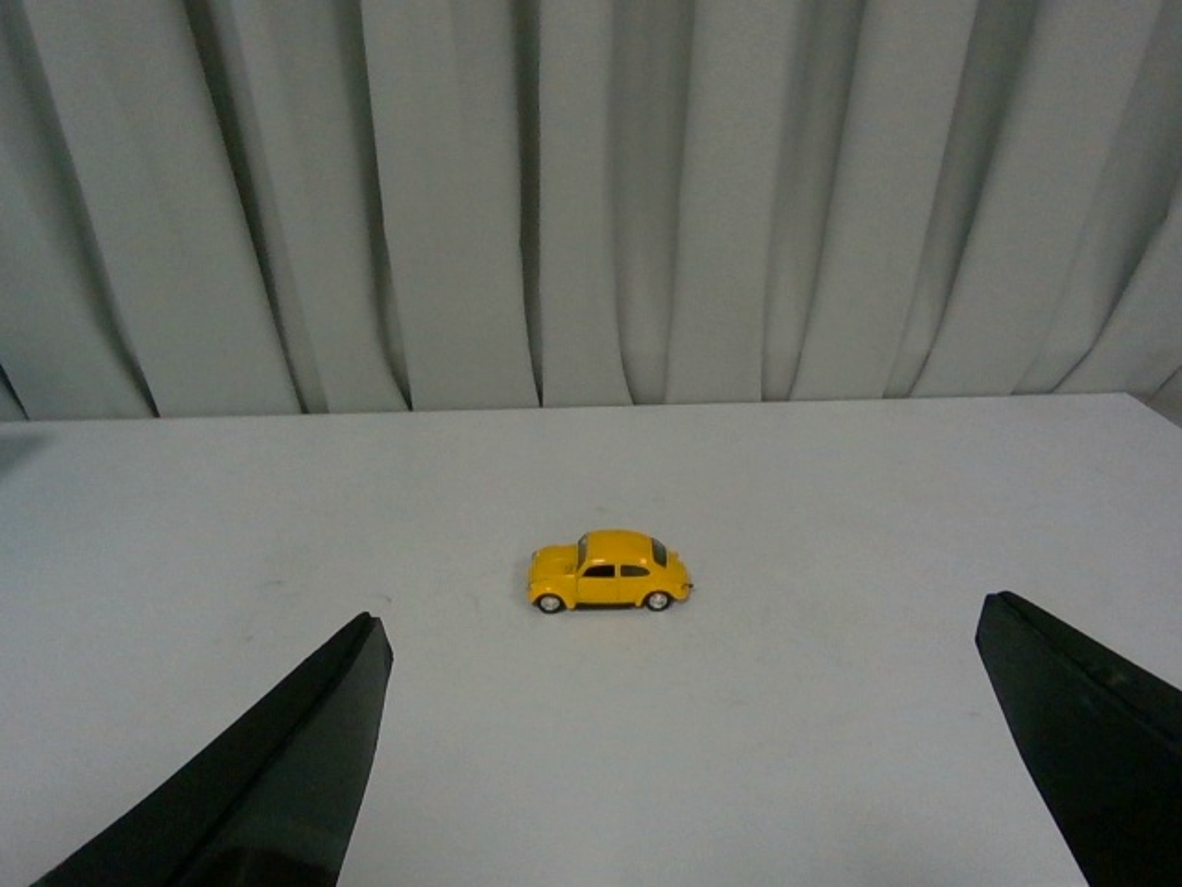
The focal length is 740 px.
Give me the width of the toy at pixel (617, 568), please. I need it in centimeters.
Side to side, the width of the toy at pixel (617, 568) is about 5 centimeters.

Determine the length of the toy at pixel (617, 568). I need it in centimeters.
Measured along its longest side, the toy at pixel (617, 568) is about 10 centimeters.

At what distance from the camera does the toy at pixel (617, 568) appear? I need it in centimeters.
The picture puts the toy at pixel (617, 568) at a depth of 46 centimeters.

